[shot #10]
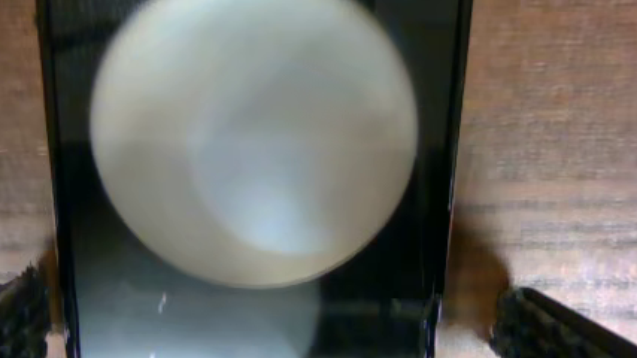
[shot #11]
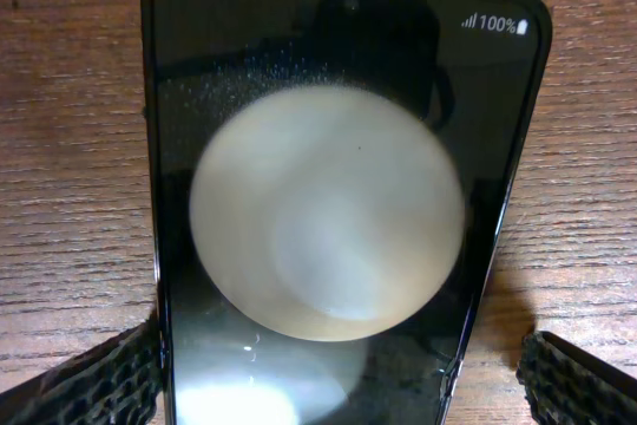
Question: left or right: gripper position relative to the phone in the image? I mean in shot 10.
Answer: right

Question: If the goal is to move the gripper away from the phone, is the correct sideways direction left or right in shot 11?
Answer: left

